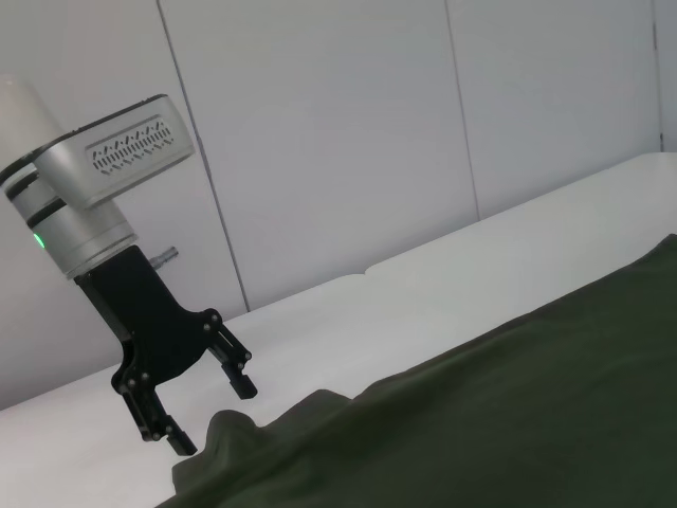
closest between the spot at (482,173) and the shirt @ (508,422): The shirt @ (508,422).
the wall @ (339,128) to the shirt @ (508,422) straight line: 0.492 meters.
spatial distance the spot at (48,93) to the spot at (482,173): 0.598 meters.
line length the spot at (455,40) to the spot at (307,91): 0.235 meters.
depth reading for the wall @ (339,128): 0.851 meters.
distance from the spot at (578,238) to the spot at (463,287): 0.177 meters.
